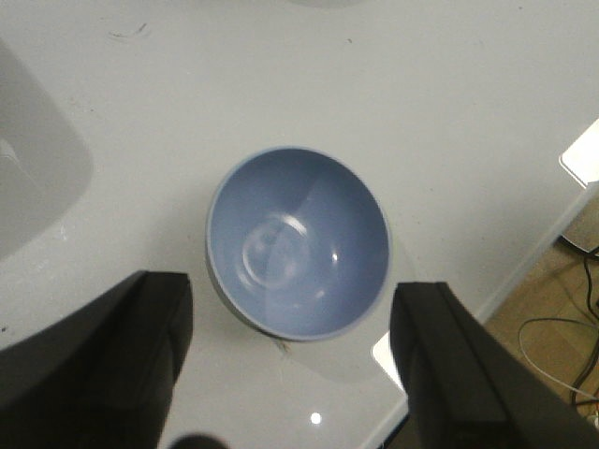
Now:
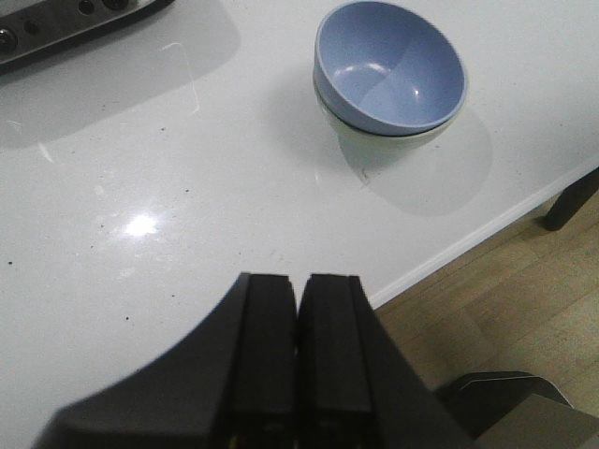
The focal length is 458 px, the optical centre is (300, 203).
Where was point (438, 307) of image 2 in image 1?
hidden
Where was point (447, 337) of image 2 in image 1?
hidden
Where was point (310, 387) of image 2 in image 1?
on the gripper
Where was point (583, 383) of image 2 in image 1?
hidden
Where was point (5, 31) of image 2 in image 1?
out of view
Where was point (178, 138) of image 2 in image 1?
hidden
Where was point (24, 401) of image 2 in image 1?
out of view
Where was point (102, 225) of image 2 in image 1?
out of view
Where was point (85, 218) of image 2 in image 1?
out of view
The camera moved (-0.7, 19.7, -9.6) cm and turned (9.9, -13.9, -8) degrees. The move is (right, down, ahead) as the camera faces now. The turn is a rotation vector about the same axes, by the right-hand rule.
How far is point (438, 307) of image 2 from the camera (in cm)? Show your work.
Same point in image 1: hidden, so can't triangulate
Estimated depth ≈ 118.0 cm
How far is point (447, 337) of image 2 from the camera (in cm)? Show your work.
Same point in image 1: hidden, so can't triangulate
Estimated depth ≈ 114.7 cm
